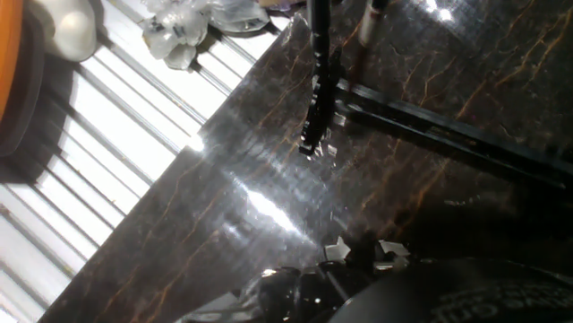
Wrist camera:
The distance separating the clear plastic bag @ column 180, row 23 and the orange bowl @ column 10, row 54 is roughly 160 mm.
